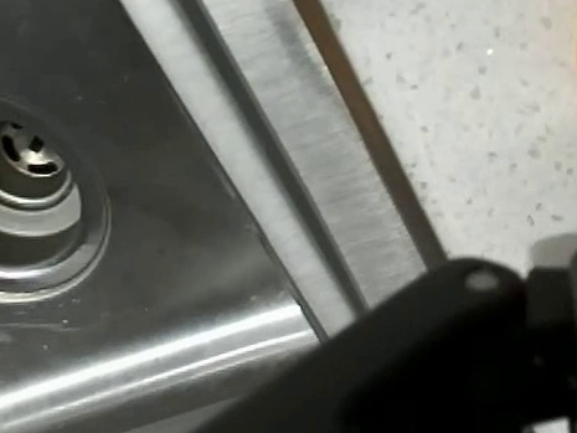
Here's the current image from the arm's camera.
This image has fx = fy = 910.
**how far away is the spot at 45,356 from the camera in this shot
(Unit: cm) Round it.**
50 cm

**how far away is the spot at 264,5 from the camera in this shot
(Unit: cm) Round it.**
24 cm

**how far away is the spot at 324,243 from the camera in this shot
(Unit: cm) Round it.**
28 cm

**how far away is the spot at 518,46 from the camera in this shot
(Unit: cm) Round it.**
24 cm

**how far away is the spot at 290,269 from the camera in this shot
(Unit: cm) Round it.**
29 cm

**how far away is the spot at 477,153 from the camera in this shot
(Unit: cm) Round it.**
26 cm

